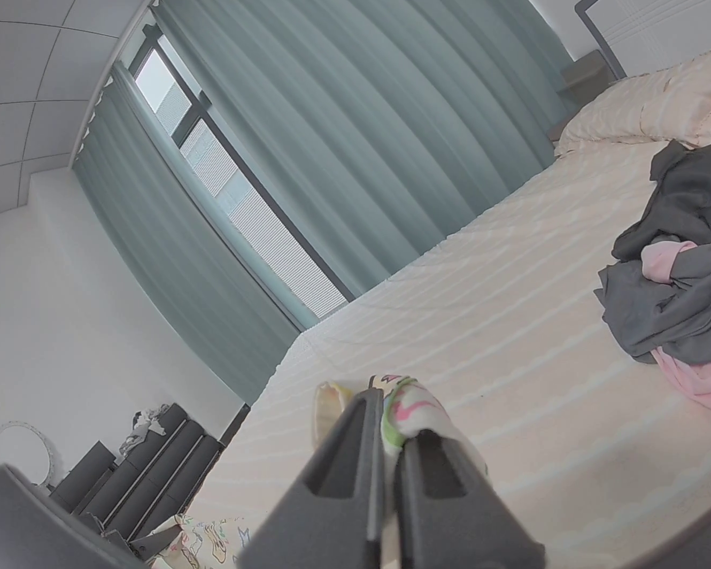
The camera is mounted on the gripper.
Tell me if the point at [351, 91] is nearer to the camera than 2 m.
Yes
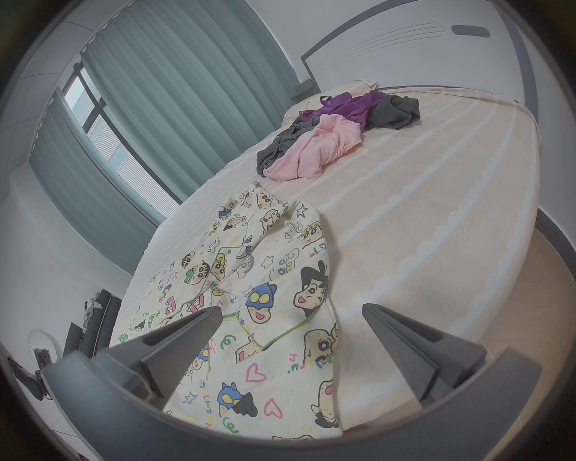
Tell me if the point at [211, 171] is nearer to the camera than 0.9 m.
No
